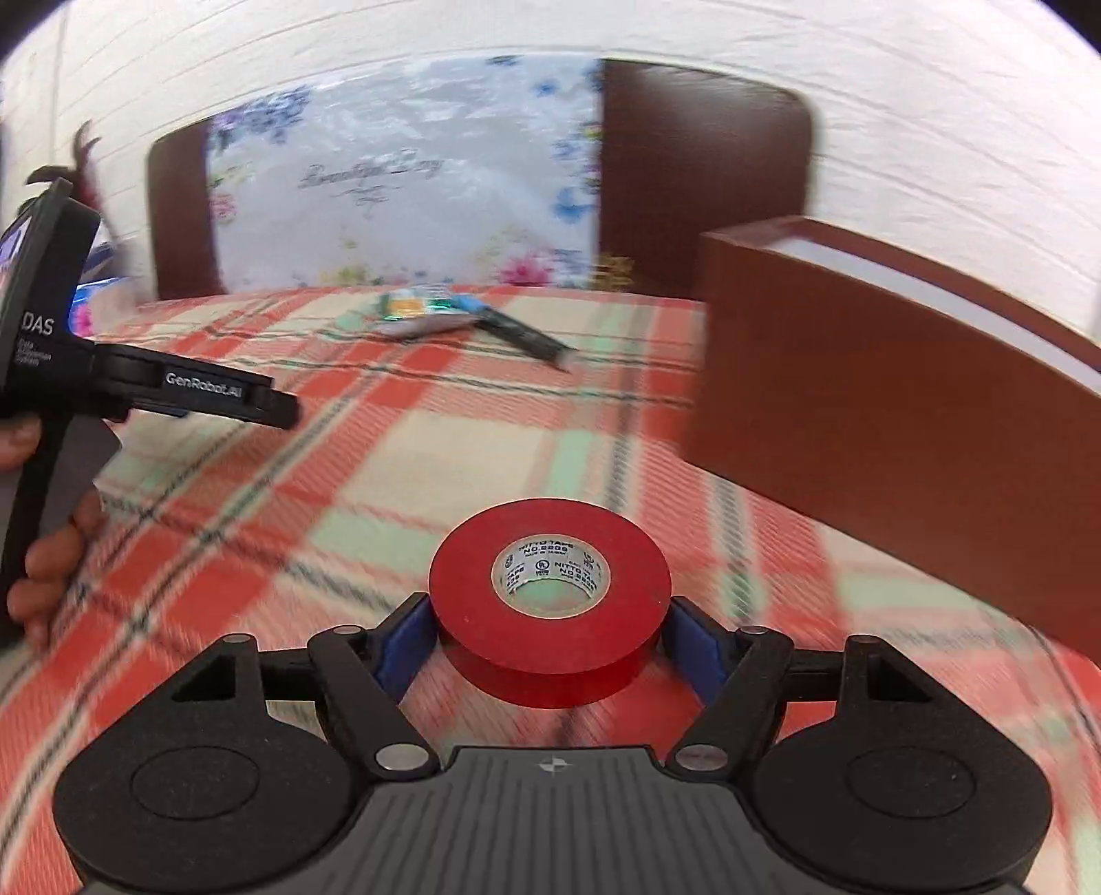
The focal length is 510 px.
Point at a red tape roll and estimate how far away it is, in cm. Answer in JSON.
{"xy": [556, 654], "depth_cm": 10.9}
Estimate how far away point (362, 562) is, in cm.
16.5
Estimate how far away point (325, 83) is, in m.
0.374
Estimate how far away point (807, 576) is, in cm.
16.8
